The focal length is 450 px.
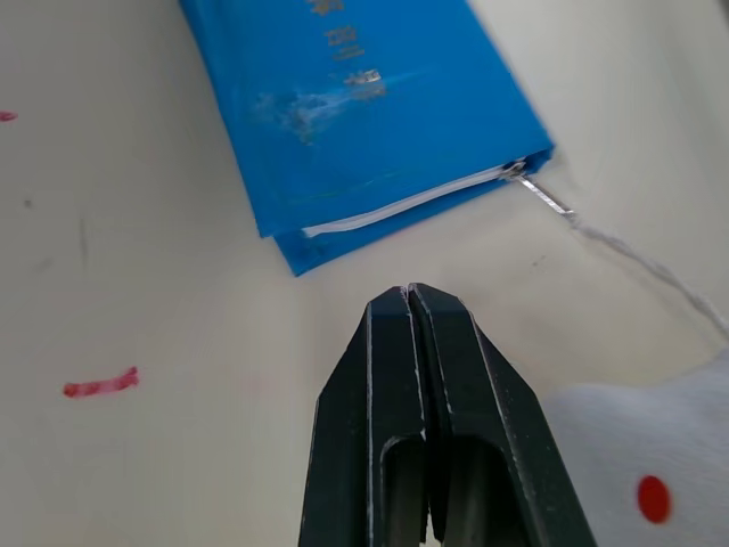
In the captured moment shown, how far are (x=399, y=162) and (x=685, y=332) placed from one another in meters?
0.10

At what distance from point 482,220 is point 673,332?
0.210 ft

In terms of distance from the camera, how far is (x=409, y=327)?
0.07 meters

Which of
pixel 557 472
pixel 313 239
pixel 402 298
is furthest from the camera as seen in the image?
pixel 313 239

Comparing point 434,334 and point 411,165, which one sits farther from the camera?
point 411,165

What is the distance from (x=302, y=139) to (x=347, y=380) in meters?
0.08

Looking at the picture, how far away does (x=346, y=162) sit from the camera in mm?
126

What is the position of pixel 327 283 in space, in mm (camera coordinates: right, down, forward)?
(-10, 4, 134)

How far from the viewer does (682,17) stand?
163 mm

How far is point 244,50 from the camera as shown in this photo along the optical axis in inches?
5.40

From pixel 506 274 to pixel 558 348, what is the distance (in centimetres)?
2.6

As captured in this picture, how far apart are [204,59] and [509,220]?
118mm

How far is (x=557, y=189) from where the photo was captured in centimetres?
14.4

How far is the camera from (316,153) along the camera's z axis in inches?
4.97

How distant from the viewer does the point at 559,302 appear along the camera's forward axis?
0.436 feet

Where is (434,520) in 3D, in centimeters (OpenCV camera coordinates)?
(1.1, 3.7, 6.5)

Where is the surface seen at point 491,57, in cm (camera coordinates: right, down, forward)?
(4.1, -6.7, 14.0)

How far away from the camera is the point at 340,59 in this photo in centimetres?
13.7

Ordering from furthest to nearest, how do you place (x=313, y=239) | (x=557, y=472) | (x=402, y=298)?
(x=313, y=239), (x=402, y=298), (x=557, y=472)

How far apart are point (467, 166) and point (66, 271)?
4.84 inches

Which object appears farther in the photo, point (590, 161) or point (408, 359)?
point (590, 161)

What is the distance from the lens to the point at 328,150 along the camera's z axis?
0.415 feet

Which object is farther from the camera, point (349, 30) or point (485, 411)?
point (349, 30)
